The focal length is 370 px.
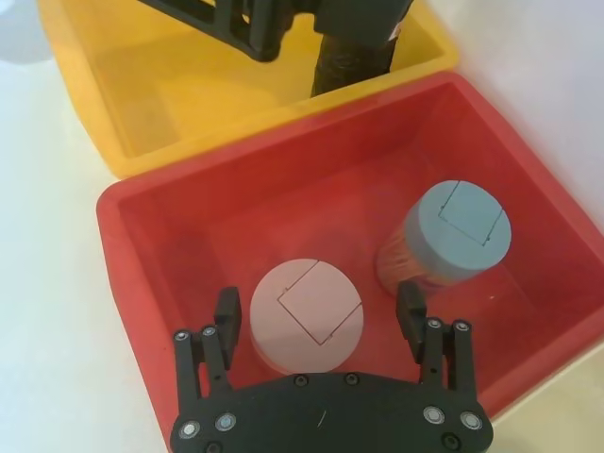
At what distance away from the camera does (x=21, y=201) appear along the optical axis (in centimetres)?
25.1

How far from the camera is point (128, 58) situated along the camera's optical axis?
1.007ft

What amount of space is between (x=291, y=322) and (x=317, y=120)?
0.122m

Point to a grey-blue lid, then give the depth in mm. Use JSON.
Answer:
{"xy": [458, 231], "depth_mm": 183}

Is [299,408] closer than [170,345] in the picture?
Yes

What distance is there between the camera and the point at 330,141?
23.7 centimetres

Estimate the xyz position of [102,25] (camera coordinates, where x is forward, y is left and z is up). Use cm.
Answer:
(28.4, 15.6, 15.5)

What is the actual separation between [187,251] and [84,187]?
0.089m

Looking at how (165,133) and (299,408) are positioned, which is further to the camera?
(165,133)

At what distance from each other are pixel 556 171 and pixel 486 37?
101 mm

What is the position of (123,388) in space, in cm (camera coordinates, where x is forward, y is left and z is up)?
(21.6, 10.6, -9.6)

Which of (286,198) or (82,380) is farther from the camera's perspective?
(286,198)

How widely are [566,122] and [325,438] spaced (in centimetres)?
23.3

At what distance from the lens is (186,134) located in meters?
0.285

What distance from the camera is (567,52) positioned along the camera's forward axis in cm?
21.0

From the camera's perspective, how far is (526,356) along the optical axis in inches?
7.19

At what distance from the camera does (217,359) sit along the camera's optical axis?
0.138m

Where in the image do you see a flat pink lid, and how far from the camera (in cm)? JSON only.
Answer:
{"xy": [307, 312], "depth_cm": 15.7}

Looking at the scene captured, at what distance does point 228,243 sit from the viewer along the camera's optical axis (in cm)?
25.2
